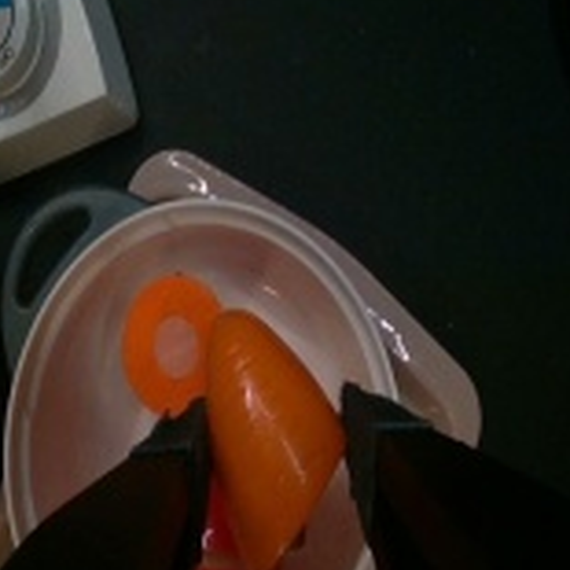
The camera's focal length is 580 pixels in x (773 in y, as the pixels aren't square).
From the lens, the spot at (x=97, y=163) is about 22.5 centimeters away.
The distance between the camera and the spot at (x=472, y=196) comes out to 23.1 centimeters.
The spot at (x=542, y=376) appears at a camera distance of 23.1 centimeters.
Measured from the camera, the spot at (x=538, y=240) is 23.2 centimeters away.
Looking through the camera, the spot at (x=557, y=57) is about 23.4 centimeters away.
